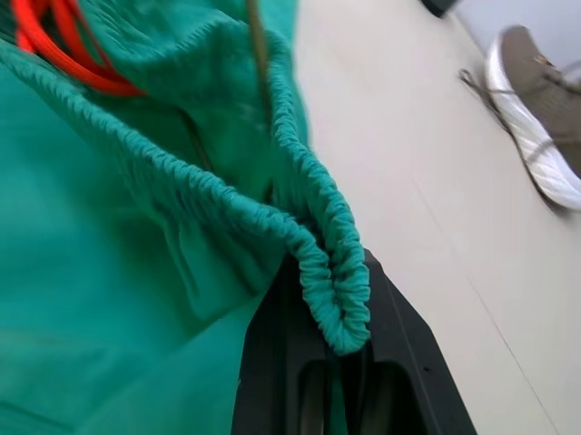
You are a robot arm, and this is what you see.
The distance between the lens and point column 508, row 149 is 46.9 centimeters.
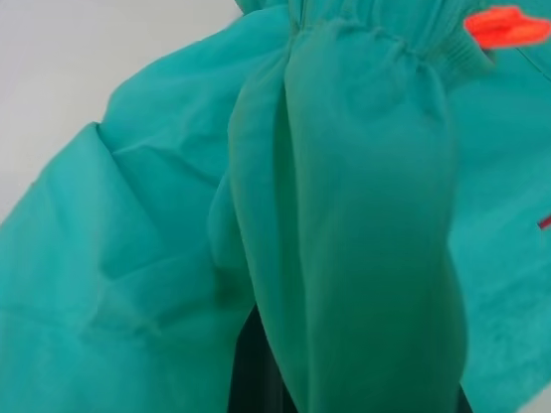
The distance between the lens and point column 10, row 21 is 26.0 centimeters.
